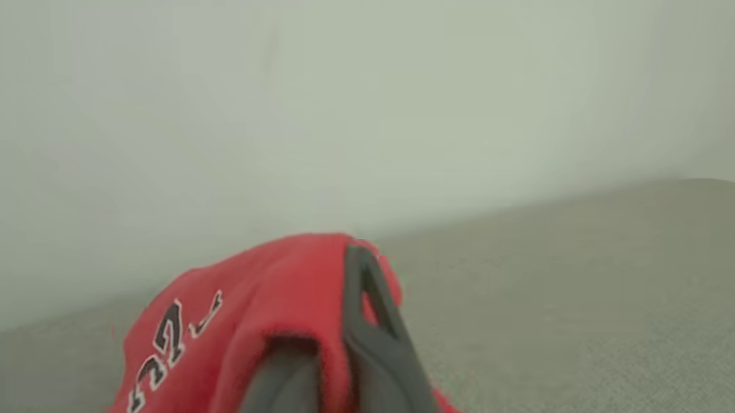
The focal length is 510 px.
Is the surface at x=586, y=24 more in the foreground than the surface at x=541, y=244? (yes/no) No
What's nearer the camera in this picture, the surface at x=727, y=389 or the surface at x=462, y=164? The surface at x=727, y=389
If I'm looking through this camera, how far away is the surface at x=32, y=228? ~313 mm
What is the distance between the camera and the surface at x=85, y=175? ~311 mm
